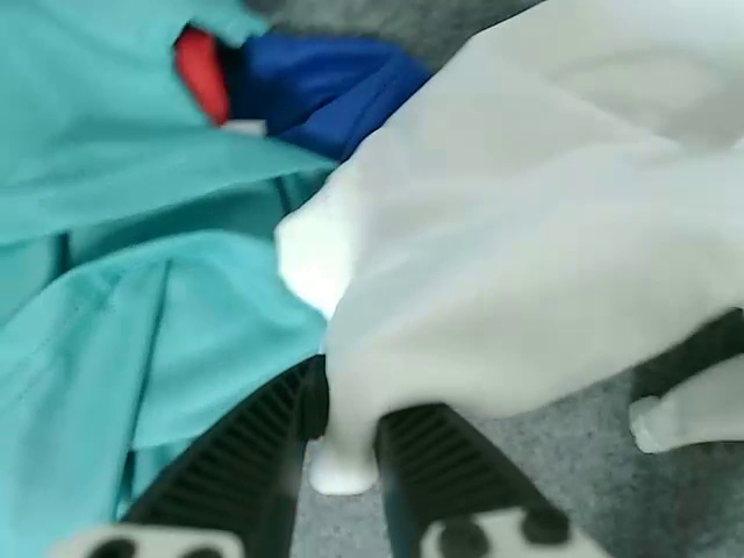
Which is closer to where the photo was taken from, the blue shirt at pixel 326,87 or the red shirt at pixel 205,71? red shirt
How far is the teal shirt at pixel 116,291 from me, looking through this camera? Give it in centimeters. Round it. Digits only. 17
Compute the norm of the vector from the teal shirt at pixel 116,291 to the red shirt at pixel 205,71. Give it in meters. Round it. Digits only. 0.08
